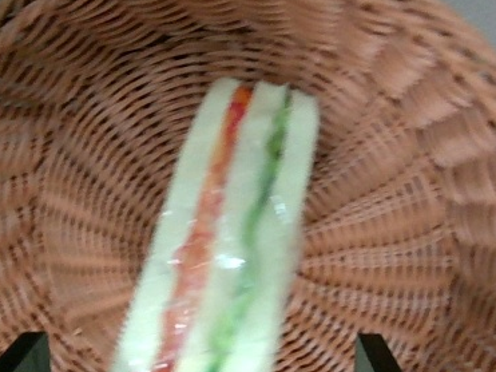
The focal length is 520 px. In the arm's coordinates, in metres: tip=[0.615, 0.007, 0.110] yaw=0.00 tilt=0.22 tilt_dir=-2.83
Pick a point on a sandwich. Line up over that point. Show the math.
Sandwich: pixel (214, 283)
Going straight down, the gripper lands at: (208, 338)
Gap right in the picture ≈ -0.001 m
Gap up in the picture ≈ 0.013 m
Picture right, in the arm's axes = (cos(yaw), sin(yaw)) = (cos(0.00), sin(0.00)) = (1.000, 0.000)
Picture up, in the arm's axes = (-sin(yaw), cos(yaw)) = (0.000, 1.000)
Move = gap right * picture right + gap up * picture up = -0.001 * (1.000, 0.000) + 0.013 * (0.000, 1.000) = (-0.001, 0.013) m
New position = tip + move = (0.615, 0.007) + (-0.001, 0.013) = (0.614, 0.020) m
Distance to move = sqrt((-0.001)^2 + 0.013^2) = 0.013 m
Already lined up (within 0.02 m)? 0.013 < 0.02, so yes
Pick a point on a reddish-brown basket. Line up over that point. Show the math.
Reddish-brown basket: pixel (483, 194)
Going straight down, the gripper lands at: (208, 338)
Gap right in the picture ≈ 0.095 m
Gap up in the picture ≈ 0.031 m
Picture right, in the arm's axes = (cos(yaw), sin(yaw)) = (cos(0.00), sin(0.00)) = (1.000, 0.000)
Picture up, in the arm's axes = (-sin(yaw), cos(yaw)) = (0.000, 1.000)
Move = gap right * picture right + gap up * picture up = 0.095 * (1.000, 0.000) + 0.031 * (0.000, 1.000) = (0.095, 0.031) m
New position = tip + move = (0.615, 0.007) + (0.095, 0.031) = (0.710, 0.038) m
Distance to move = sqrt(0.095^2 + 0.031^2) = 0.100 m
Already lined up (within 0.02 m)? 0.100 >= 0.02, so no
